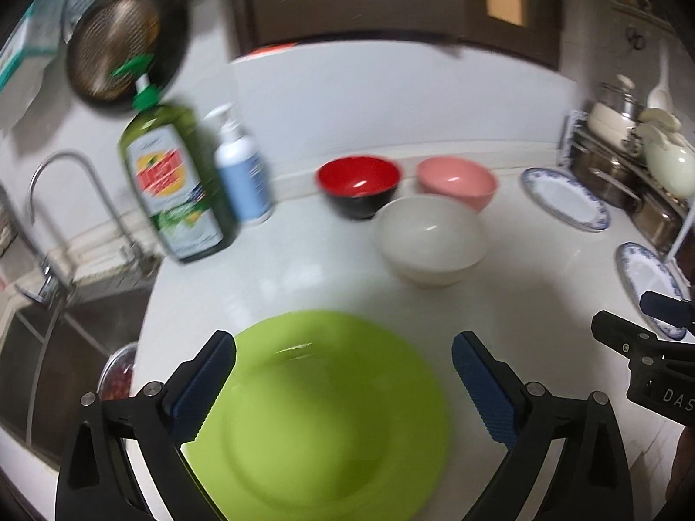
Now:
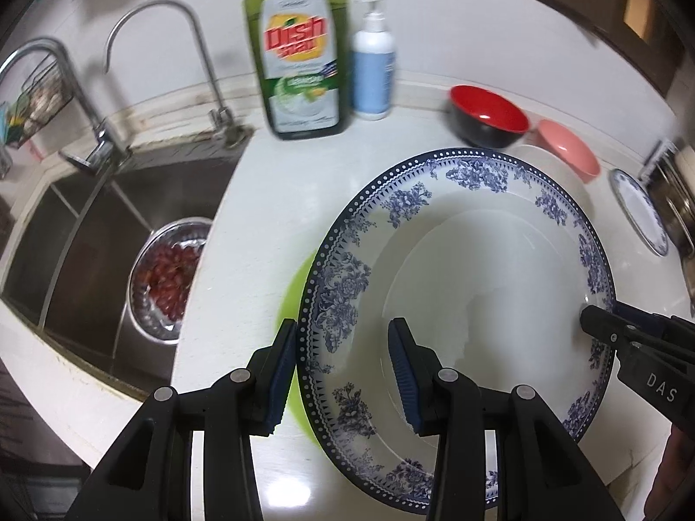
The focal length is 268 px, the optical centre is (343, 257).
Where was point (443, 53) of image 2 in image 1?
[308, 135]
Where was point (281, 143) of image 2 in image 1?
[184, 266]
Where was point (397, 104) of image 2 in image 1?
[280, 199]
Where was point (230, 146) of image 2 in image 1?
[147, 275]
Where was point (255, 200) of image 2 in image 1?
[165, 327]
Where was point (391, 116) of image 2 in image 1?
[275, 214]
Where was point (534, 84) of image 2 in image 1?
[410, 127]
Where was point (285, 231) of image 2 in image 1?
[188, 351]
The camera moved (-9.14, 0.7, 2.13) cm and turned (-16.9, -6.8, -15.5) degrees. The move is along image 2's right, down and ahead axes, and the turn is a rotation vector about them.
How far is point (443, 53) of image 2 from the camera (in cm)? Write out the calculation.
Match in image 1: (308, 135)
Lens distortion: too large to triangulate
Estimated depth: about 28.4 cm
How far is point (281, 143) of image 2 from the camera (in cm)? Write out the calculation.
Match in image 1: (184, 266)
Lens distortion: too large to triangulate
Estimated depth: about 32.0 cm
